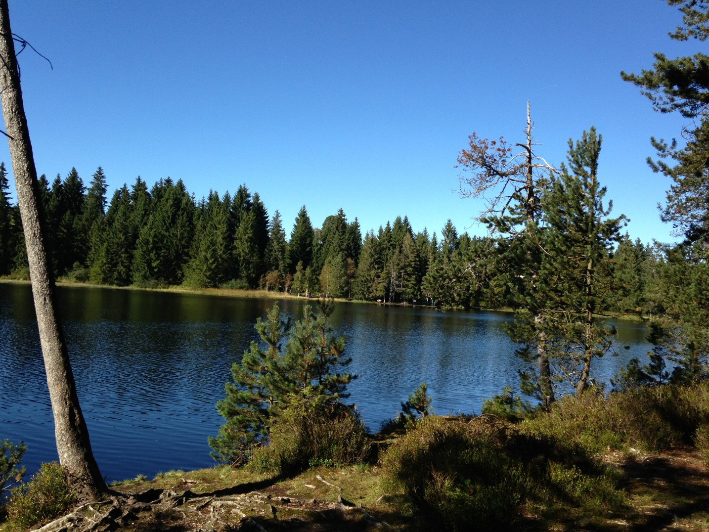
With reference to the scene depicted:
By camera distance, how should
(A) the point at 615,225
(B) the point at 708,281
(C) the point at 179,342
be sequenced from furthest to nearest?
(C) the point at 179,342
(B) the point at 708,281
(A) the point at 615,225

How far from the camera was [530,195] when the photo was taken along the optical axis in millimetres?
13731

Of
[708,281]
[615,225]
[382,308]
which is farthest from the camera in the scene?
[382,308]

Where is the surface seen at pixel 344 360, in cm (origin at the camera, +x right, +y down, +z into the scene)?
(-20, 194, 995)

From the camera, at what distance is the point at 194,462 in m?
12.0

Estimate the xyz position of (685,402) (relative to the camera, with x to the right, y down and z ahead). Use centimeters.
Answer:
(568, 234, 829)

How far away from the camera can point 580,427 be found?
772 centimetres

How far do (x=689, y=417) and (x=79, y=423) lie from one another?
29.5ft

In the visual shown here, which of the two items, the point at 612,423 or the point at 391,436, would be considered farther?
the point at 391,436

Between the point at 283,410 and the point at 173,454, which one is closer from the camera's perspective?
the point at 283,410

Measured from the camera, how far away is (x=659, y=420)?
25.0 ft

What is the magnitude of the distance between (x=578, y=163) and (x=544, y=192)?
3.54 feet

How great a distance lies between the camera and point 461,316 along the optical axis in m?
64.8

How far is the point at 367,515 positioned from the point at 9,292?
57.3 metres

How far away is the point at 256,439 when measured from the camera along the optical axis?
9.88 meters

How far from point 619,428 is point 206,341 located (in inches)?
1011

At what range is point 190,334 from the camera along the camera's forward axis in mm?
31994

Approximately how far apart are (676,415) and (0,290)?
2456 inches

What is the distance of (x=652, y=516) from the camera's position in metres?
4.99

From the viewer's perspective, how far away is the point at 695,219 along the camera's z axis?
10.5 metres

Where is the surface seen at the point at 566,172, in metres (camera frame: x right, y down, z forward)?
(5.41, -2.39, 12.30)

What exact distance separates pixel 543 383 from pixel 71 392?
34.3 feet

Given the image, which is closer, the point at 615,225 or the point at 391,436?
the point at 391,436
